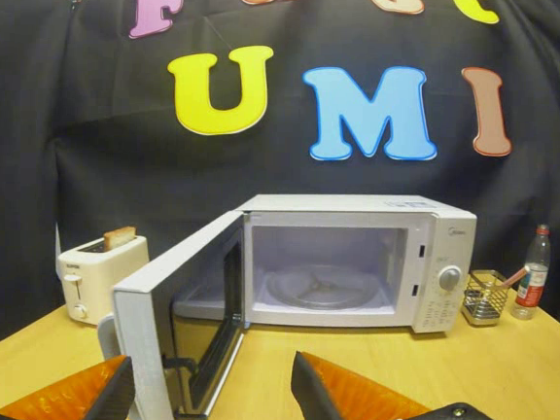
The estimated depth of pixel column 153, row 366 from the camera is 19.0cm.
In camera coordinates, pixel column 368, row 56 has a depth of 77.7cm.
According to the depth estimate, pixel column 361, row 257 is 71.8cm from the camera.
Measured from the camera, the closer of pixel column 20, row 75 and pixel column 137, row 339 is pixel column 137, row 339.
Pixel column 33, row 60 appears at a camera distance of 67.7cm.
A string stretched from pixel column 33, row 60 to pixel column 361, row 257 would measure 116.5cm.
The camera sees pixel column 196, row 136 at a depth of 85.4cm.
